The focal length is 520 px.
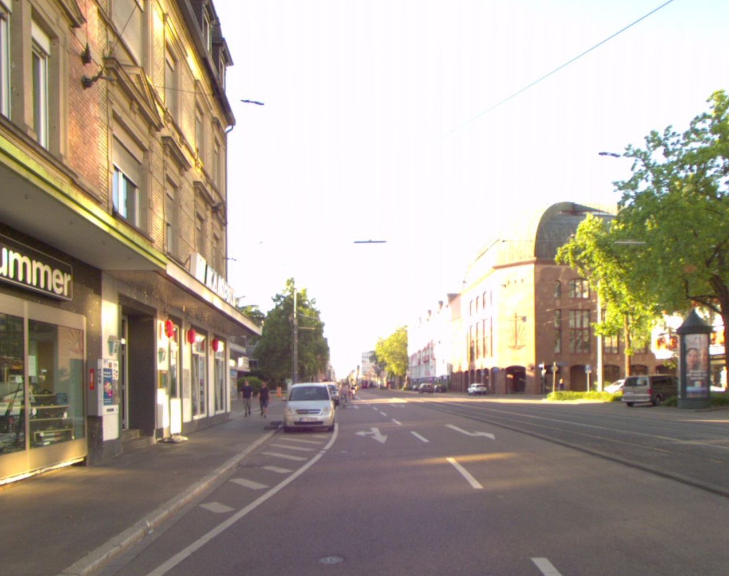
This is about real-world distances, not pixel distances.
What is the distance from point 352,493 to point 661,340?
45.0 meters

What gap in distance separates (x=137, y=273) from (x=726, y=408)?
97.8 ft

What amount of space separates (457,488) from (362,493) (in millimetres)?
1476

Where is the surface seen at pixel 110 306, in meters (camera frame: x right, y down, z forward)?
(-5.15, 0.41, 10.66)

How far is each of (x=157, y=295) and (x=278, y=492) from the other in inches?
243

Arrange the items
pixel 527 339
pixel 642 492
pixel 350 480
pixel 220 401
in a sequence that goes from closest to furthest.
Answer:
pixel 642 492, pixel 350 480, pixel 220 401, pixel 527 339

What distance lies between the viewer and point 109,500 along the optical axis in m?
7.03

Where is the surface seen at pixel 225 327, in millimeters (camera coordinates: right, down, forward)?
(-4894, 1436, 18332)

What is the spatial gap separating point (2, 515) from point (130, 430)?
6.49 m

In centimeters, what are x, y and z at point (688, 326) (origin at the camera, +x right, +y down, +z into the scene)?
(1737, 213, 2806)

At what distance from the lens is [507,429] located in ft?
51.9

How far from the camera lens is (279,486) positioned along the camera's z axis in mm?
8094

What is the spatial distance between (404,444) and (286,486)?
19.2ft

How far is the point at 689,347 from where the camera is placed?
1092 inches

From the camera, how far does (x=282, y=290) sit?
6636 cm

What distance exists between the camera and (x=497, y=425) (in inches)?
671

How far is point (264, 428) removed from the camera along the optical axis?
1826 centimetres

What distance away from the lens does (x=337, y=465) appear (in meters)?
9.96

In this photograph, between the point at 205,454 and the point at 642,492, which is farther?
the point at 205,454

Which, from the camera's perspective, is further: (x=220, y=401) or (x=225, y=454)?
(x=220, y=401)

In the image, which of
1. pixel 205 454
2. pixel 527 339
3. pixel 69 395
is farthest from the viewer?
pixel 527 339

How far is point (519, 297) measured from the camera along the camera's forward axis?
6480 cm
